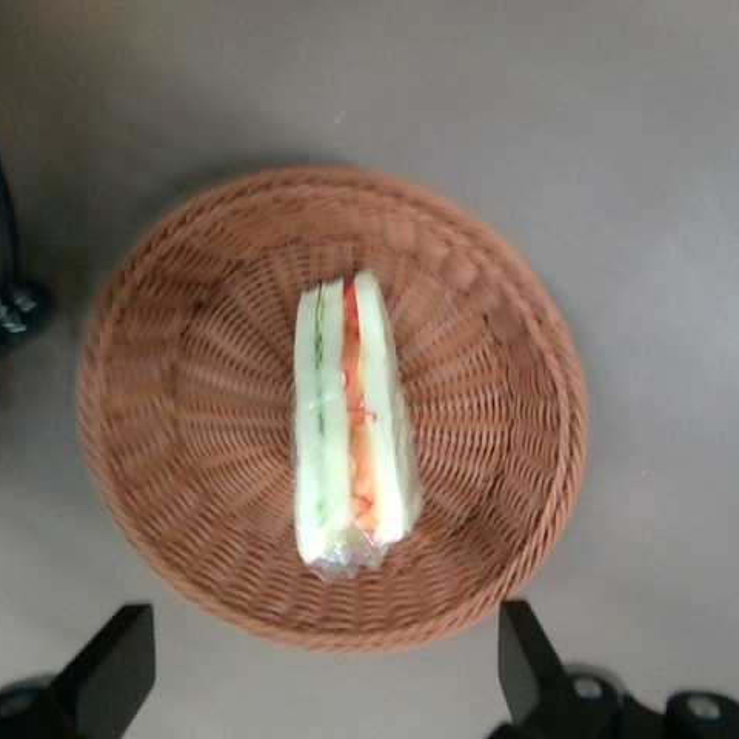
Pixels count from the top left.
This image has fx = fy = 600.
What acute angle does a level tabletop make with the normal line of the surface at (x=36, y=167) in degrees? 90°
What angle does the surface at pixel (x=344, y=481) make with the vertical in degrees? 49°
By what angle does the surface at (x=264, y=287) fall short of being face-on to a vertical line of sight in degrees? 6°
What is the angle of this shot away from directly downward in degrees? 17°
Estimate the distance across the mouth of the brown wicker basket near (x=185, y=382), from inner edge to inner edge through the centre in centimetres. 27 cm
